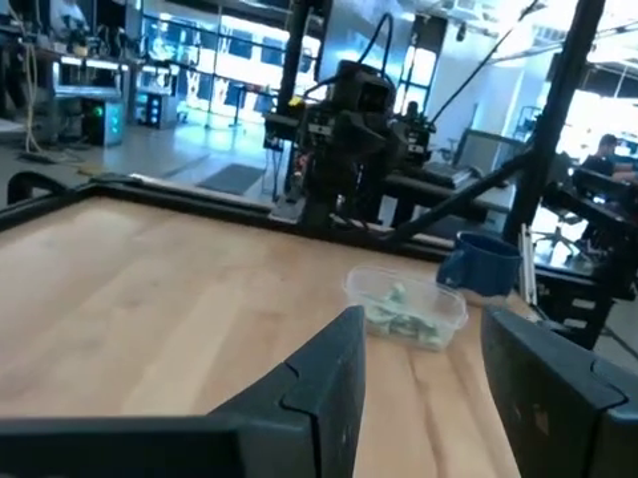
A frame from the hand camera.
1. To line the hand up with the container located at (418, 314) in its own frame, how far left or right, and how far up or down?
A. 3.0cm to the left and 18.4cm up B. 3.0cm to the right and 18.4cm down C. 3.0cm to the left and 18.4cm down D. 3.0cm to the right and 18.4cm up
B
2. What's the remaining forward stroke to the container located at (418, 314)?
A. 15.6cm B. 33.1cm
B
